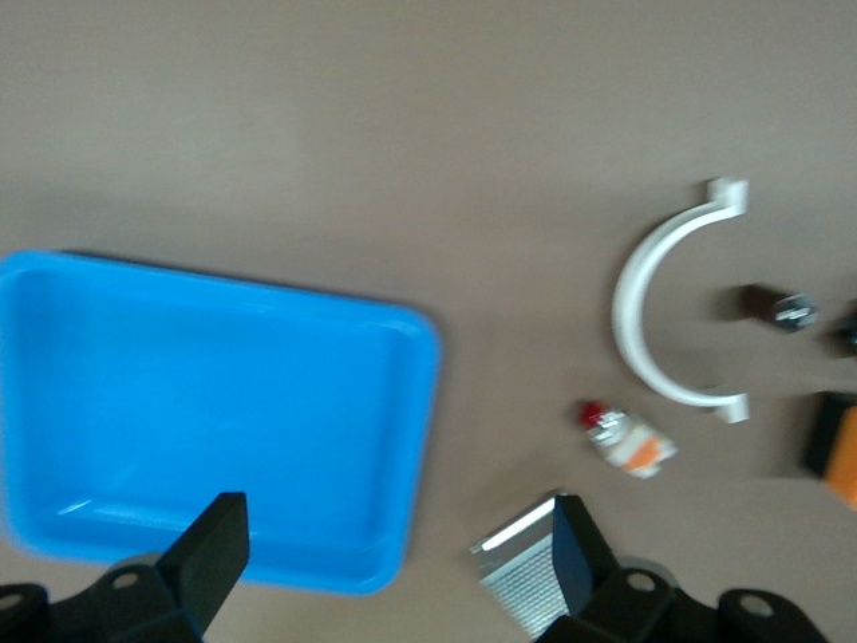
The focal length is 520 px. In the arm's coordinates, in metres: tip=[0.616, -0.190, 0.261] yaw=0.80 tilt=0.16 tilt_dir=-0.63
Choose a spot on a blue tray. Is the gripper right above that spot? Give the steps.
Blue tray: at (165, 389)
Spot straight below the gripper: (410, 334)
Offset right in the image ≈ -0.204 m
Offset up in the image ≈ -0.047 m
Image right, in the arm's axes = (cos(yaw), sin(yaw)) = (cos(0.80), sin(0.80)) = (0.697, 0.717)
Image up, in the arm's axes = (-sin(yaw), cos(yaw)) = (-0.717, 0.697)
Move = offset right × image right + offset up × image up = -0.204 × (0.697, 0.717) + (-0.047) × (-0.717, 0.697) = (-0.108, -0.179) m
Goal = tip + move = (0.616, -0.190) + (-0.108, -0.179) = (0.508, -0.369) m
Length of the move = √((-0.108)² + (-0.179)²) = 0.209 m
Lined up (within 0.02 m)? 0.209 ≥ 0.02, so no
